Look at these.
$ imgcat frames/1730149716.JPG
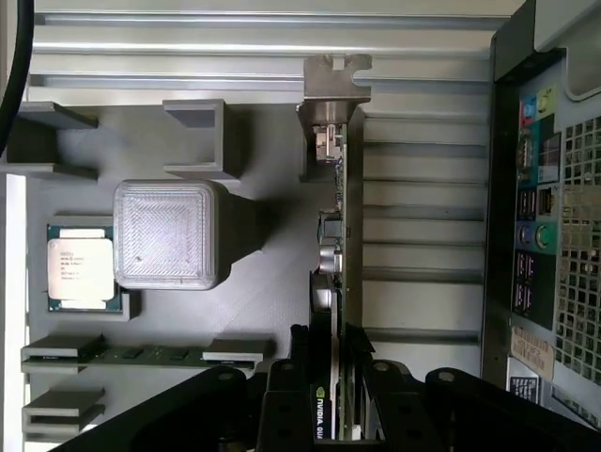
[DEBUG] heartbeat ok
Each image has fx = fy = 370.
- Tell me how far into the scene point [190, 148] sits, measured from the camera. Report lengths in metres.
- 0.234 m
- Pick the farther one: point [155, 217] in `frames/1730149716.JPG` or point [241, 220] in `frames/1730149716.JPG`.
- point [241, 220] in `frames/1730149716.JPG`
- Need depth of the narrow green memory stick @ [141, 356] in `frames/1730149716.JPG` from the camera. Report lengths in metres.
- 0.225 m
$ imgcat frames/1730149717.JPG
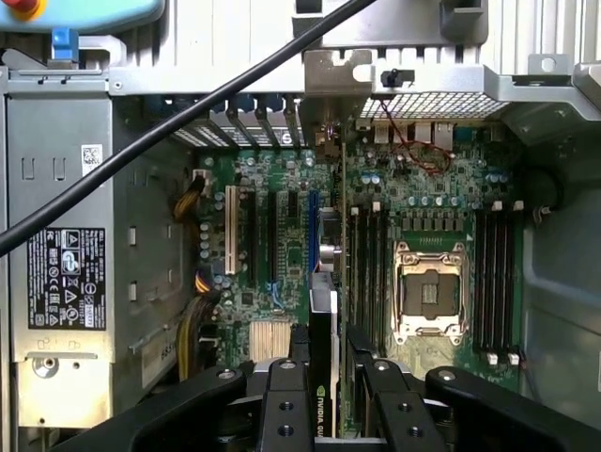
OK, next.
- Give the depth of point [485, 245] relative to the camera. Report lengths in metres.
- 0.361 m
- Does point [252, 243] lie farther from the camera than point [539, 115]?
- yes
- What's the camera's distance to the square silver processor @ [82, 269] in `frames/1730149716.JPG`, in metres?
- 0.228 m
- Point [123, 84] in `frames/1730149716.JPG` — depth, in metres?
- 0.241 m
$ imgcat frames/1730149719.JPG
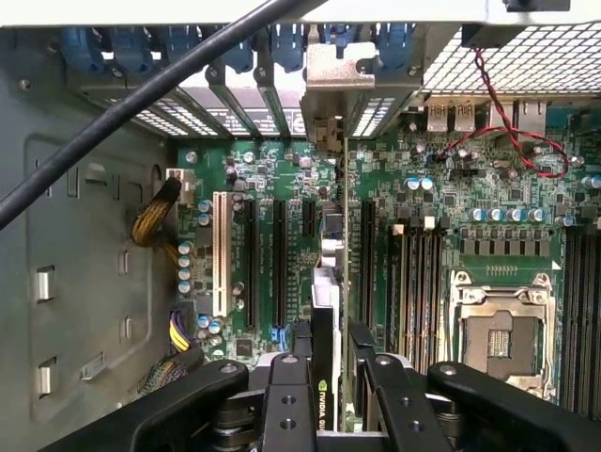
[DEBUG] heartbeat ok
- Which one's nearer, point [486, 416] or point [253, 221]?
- point [486, 416]
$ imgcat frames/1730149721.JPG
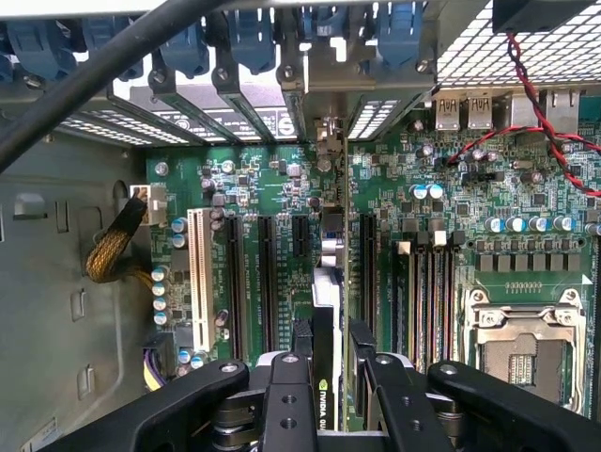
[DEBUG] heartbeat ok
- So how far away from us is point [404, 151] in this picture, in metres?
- 0.220 m
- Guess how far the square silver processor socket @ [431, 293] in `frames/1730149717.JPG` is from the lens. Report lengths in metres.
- 0.365 m
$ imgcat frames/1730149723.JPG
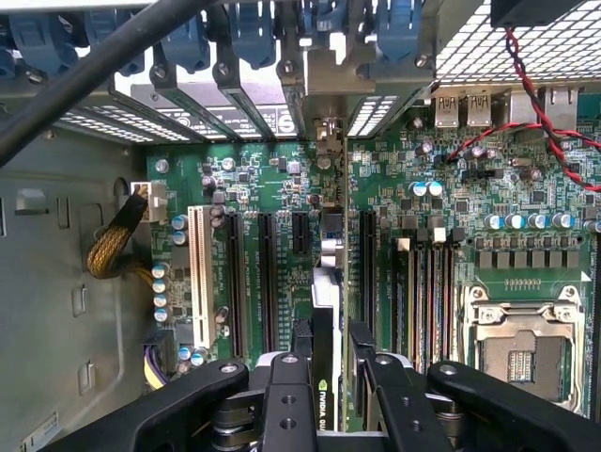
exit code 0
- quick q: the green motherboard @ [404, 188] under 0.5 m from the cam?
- yes
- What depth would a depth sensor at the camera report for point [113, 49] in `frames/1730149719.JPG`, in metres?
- 0.138 m
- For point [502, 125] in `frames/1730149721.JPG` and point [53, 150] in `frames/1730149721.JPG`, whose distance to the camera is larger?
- point [502, 125] in `frames/1730149721.JPG`
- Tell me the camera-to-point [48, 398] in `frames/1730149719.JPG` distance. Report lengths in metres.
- 0.149 m
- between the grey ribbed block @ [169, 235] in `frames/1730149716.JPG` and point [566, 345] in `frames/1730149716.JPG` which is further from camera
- point [566, 345] in `frames/1730149716.JPG`
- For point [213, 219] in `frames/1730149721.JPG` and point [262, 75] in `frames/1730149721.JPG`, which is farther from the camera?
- point [213, 219] in `frames/1730149721.JPG`
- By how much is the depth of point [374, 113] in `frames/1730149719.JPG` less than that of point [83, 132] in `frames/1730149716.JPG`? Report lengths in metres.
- 0.050 m
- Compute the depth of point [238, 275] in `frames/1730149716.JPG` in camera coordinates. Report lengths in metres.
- 0.236 m
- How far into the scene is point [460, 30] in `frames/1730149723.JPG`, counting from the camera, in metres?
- 0.123 m
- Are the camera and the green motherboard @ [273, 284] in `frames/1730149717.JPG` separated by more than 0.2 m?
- yes
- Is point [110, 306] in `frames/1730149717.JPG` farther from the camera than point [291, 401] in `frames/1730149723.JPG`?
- yes
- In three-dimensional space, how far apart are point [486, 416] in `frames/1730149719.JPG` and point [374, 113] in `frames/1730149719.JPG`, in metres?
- 0.145 m
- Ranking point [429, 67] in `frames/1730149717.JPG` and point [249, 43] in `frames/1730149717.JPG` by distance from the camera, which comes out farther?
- point [249, 43] in `frames/1730149717.JPG`
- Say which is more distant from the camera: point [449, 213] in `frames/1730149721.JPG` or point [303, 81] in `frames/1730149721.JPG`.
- point [449, 213] in `frames/1730149721.JPG`
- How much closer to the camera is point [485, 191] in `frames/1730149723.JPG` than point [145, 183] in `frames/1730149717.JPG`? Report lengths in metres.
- 0.051 m
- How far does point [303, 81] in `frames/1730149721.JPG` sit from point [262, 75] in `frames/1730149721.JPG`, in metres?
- 0.013 m
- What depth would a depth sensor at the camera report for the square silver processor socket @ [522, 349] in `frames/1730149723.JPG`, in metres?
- 0.226 m
